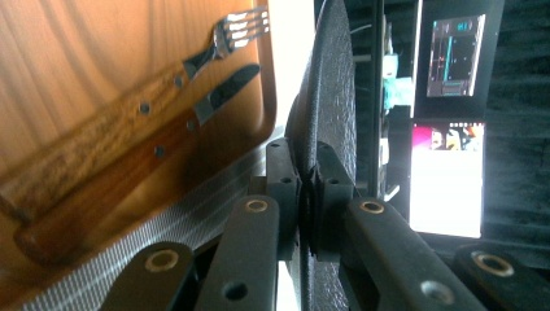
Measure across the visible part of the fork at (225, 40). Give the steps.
Physical size ~ 2.3 cm
Endpoints: (215, 24), (232, 51)
Size in pixels = sqrt((232 - 215)**2 + (51 - 24)**2) = 32 px
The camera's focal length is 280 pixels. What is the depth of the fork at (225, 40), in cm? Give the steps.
Distance = focal length * physical size / size in pixels = 280 * 2.3 / 32 = 20.1 cm
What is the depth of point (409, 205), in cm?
159.6
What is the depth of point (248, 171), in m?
0.248
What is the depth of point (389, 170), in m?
1.660
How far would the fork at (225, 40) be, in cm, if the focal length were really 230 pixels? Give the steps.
Distance = focal length * physical size / size in pixels = 230 * 2.3 / 32 = 16.5 cm
